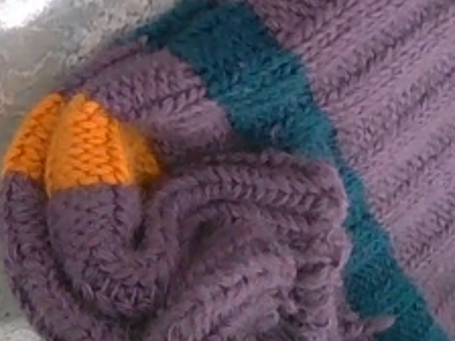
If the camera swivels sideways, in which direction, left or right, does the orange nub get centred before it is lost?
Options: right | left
left
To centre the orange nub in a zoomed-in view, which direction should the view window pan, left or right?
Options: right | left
left
